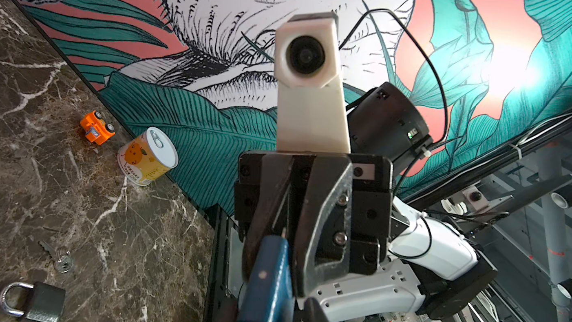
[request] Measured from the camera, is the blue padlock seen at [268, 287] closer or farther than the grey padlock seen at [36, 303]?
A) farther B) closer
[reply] B
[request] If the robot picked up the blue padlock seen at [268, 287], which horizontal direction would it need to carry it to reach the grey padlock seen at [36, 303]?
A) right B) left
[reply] B
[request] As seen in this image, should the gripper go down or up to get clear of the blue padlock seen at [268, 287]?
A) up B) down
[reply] B
